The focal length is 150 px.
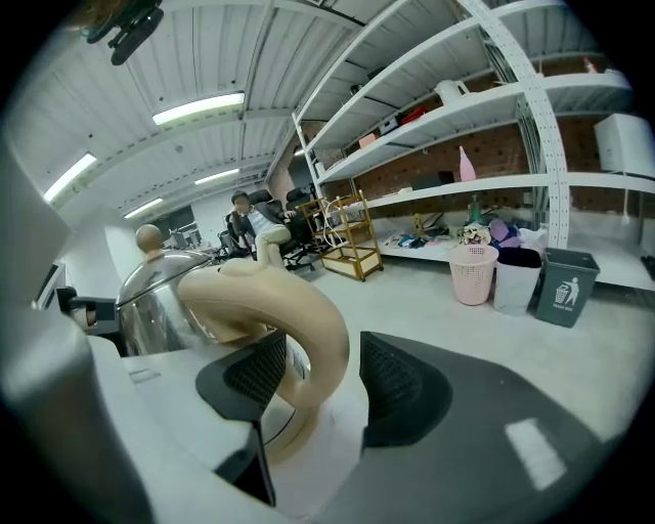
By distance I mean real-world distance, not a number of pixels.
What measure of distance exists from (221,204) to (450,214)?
598.8cm

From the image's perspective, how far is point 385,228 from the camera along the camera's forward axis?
192.2cm

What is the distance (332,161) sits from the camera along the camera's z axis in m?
2.145

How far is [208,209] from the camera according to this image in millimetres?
4371

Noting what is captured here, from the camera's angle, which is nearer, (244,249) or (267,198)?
(267,198)

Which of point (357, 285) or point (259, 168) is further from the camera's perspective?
point (259, 168)

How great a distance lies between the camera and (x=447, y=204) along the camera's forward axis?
1.173 metres

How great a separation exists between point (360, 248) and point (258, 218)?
1141 millimetres

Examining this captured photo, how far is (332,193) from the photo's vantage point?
2.487 m

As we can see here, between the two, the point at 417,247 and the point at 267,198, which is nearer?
the point at 417,247

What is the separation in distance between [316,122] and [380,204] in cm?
212.1

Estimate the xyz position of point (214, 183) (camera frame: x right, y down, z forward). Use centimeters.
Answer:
(-326.1, -223.8, 372.9)

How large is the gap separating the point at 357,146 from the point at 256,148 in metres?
3.111

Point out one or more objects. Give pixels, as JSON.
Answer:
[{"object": "beige handle", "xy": [299, 307]}]

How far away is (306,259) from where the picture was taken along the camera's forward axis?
241.2cm

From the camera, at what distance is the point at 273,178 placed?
460.8 cm

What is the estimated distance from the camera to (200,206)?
13.870ft

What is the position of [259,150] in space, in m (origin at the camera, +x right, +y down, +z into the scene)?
(-1.772, -2.929, 3.494)
